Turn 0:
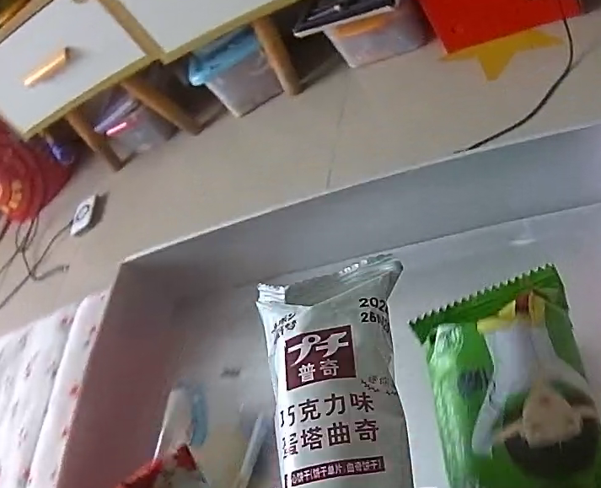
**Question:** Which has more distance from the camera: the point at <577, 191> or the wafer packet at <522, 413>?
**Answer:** The point at <577, 191>.

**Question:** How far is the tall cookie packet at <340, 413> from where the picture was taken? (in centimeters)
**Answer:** Approximately 12.9 cm.

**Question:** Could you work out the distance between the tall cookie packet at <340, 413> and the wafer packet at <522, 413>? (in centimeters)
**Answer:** Approximately 6.7 cm.

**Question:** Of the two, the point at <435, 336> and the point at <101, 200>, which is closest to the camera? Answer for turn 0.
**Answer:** The point at <435, 336>.

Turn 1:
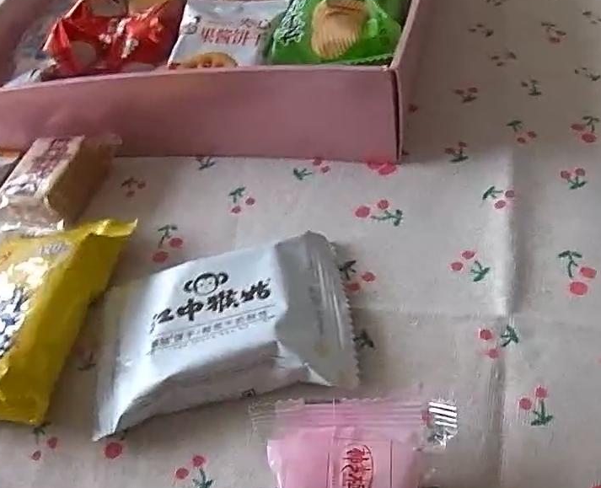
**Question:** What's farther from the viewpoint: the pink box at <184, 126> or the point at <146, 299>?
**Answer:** The pink box at <184, 126>.

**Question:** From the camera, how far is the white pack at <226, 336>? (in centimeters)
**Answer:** Approximately 18.7 cm.

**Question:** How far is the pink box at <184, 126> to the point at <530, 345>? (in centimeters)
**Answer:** Approximately 16.2 cm.

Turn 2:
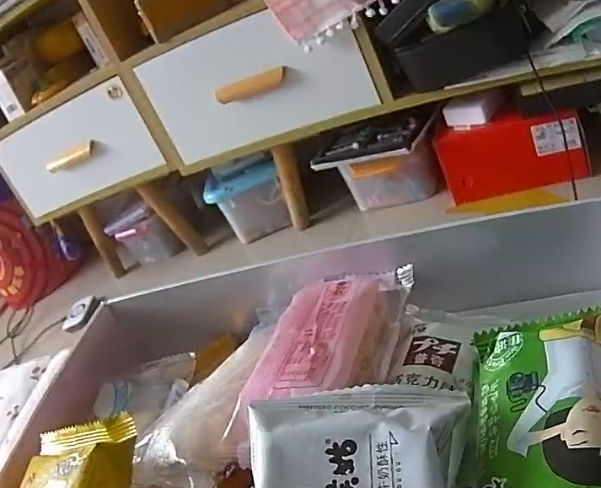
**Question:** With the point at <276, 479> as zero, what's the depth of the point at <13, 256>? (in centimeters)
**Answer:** Approximately 125.6 cm.

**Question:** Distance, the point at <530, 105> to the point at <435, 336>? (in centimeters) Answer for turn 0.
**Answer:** Approximately 67.1 cm.

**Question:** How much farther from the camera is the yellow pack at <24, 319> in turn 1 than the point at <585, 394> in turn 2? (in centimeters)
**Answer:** 4.7 cm.

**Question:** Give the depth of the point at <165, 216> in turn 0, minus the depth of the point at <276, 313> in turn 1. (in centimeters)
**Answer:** 90.2 cm.

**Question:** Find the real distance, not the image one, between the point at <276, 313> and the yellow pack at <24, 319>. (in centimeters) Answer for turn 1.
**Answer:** Approximately 8.7 cm.

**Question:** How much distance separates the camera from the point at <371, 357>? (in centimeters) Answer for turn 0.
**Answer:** Approximately 13.8 cm.

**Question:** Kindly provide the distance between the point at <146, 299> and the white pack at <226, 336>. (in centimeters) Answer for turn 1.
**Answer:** Approximately 4.1 cm.

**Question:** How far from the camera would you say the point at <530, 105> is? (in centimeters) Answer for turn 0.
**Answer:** Approximately 78.5 cm.

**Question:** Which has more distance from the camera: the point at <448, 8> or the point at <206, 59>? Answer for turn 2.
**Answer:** The point at <206, 59>.

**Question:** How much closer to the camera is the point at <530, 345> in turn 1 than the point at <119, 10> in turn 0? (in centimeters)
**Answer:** 77.6 cm.

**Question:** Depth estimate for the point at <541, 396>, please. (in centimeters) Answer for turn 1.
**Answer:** Approximately 17.1 cm.

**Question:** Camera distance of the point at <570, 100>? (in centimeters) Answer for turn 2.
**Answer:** Approximately 83.7 cm.

